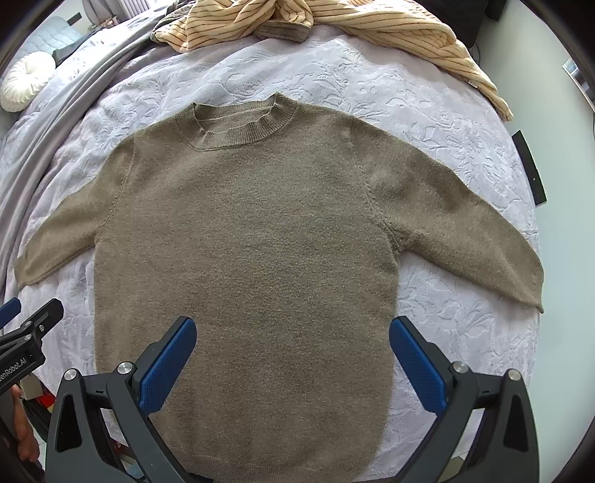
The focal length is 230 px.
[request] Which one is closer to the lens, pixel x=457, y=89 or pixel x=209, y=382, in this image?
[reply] The closer one is pixel x=209, y=382.
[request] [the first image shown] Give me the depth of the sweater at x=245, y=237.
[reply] Its depth is about 9.8 in.
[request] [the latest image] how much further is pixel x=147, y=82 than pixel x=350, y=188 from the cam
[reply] My estimate is 2.0 in.
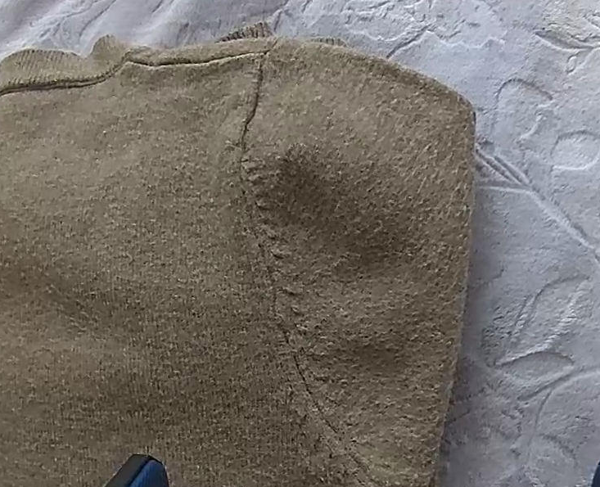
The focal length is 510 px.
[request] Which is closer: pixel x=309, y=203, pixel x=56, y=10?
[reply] It's pixel x=309, y=203.
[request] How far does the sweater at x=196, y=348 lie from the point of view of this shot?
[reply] About 6.7 in.
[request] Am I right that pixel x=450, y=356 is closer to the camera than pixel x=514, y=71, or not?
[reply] Yes
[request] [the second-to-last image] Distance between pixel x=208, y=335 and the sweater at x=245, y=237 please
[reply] Close to 4.5 in.
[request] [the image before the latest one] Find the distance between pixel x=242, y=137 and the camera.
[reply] 10.6 in or so.
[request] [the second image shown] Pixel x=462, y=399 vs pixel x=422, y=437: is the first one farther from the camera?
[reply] Yes
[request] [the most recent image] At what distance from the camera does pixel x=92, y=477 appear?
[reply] Maybe 6.6 in.
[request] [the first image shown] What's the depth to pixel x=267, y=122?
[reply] Roughly 10.5 in.
